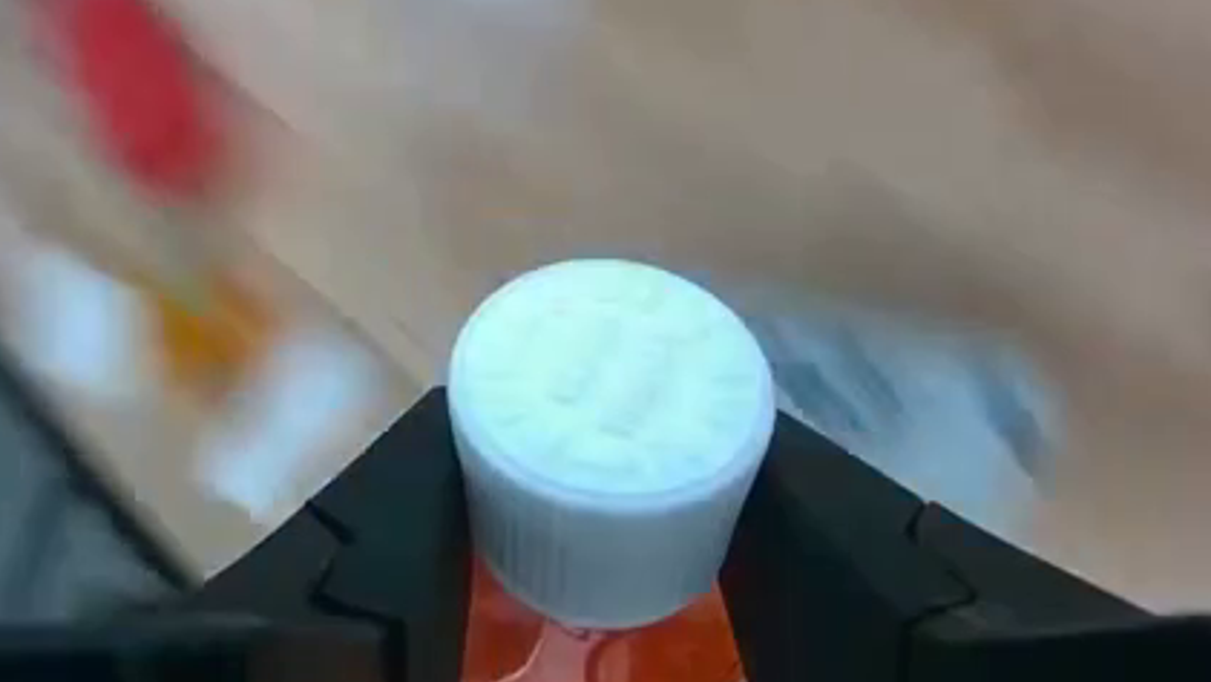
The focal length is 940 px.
> What's the depth of the white cap located at [614, 392] in this frame?
The white cap located at [614, 392] is at a depth of 0.085m.
> How wide should I open the fingers to get around the white cap located at [614, 392]?
Side to side, the width of the white cap located at [614, 392] is about 0.027m.
